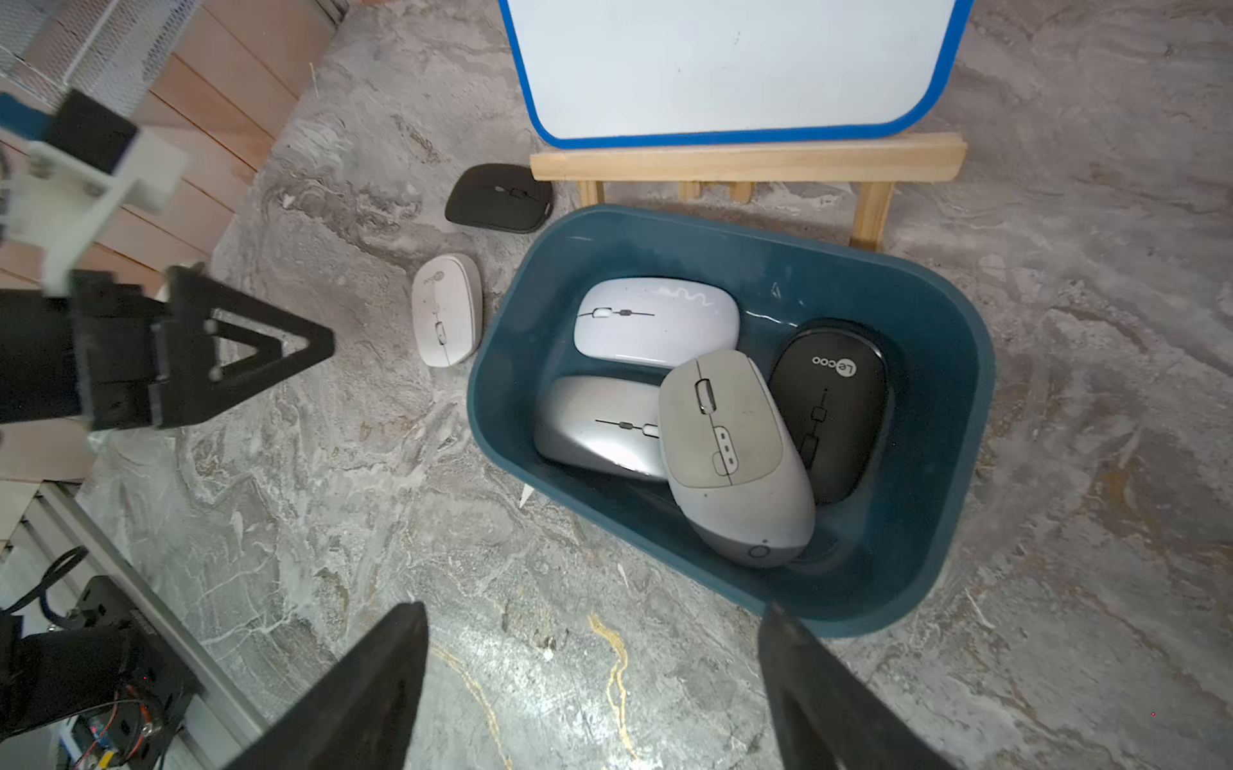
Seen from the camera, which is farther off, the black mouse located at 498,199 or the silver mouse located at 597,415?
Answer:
My answer is the black mouse.
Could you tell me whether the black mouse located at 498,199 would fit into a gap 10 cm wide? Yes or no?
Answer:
yes
